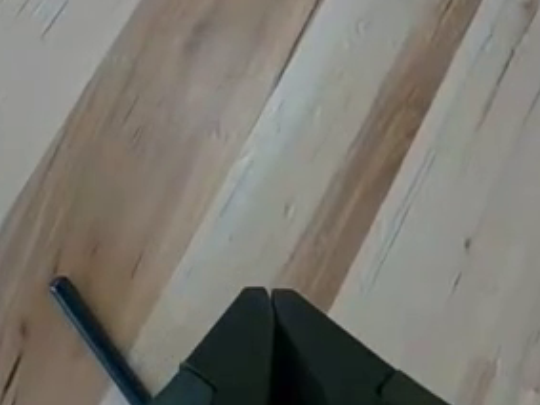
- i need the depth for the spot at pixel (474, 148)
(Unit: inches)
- around 7.6 inches
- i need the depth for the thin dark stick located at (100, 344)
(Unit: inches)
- around 6.0 inches
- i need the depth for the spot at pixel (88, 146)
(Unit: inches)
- around 6.2 inches
